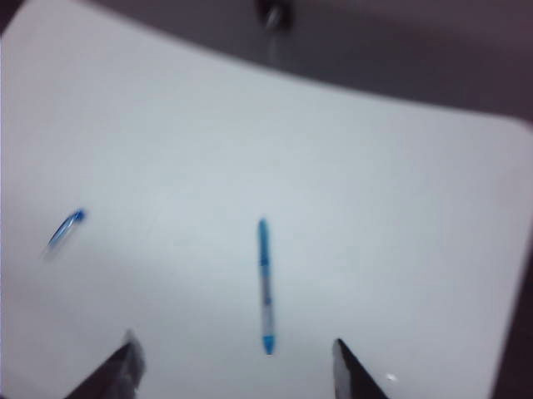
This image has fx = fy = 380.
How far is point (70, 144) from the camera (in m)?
0.467
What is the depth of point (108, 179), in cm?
44.7
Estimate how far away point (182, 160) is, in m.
0.441
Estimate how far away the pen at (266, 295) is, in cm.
37.7
